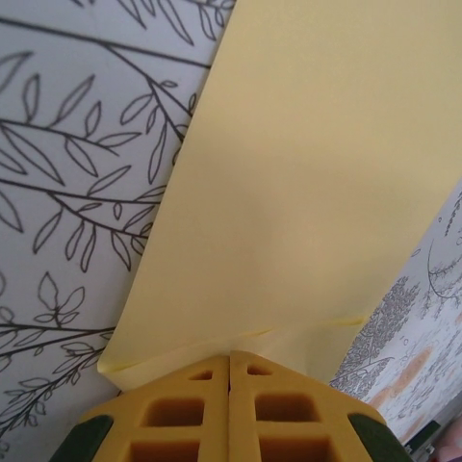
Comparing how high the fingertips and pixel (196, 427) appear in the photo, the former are higher.
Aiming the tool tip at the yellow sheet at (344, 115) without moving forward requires 2.2 cm to the right and 6.0 cm up.
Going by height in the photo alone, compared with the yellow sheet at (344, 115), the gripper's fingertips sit lower.
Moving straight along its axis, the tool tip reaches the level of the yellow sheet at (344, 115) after 0.7 cm.
